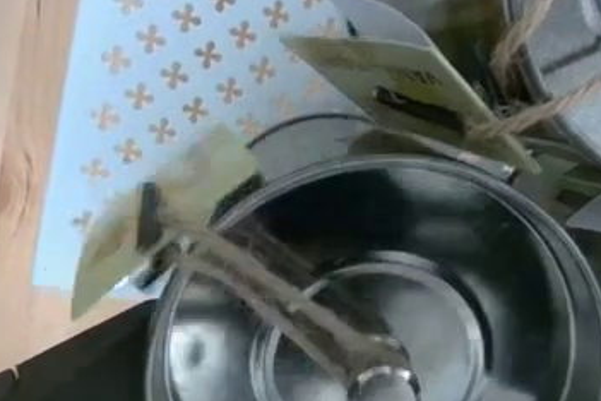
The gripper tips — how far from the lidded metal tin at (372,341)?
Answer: roughly 21mm
